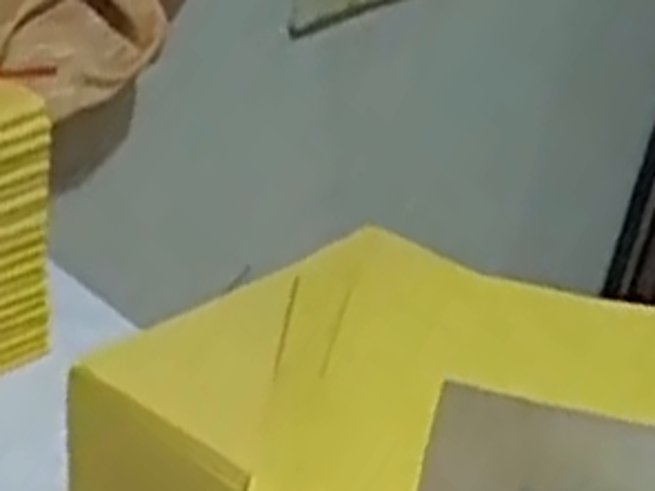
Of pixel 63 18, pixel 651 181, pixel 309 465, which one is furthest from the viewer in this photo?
pixel 651 181

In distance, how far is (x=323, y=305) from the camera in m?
0.510

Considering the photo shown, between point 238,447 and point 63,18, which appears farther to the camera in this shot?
point 63,18

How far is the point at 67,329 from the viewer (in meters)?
0.739

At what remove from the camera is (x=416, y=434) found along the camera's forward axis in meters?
0.461

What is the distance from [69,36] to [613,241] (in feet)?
3.062

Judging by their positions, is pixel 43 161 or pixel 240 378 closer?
pixel 240 378

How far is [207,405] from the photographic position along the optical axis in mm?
456

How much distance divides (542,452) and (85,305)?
0.340 meters

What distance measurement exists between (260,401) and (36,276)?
28.4 cm

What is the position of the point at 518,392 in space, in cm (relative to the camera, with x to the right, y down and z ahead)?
(6.0, 4.6, 48.4)

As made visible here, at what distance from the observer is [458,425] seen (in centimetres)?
47.2

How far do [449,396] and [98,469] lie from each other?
114 mm

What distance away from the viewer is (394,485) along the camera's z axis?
43.5cm

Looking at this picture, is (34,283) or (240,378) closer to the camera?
(240,378)

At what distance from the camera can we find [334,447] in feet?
1.470

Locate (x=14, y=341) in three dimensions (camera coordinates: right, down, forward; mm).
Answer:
(-151, 46, 724)

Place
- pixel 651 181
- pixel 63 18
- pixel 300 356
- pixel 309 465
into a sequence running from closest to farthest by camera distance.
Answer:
pixel 309 465
pixel 300 356
pixel 63 18
pixel 651 181

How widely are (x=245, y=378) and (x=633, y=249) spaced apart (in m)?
1.347

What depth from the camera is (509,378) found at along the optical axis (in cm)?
48.7

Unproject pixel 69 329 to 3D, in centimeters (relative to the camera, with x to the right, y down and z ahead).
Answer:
(-12.7, 4.2, 74.3)

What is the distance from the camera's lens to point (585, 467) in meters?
0.471

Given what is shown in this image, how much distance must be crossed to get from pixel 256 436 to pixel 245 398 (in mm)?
16
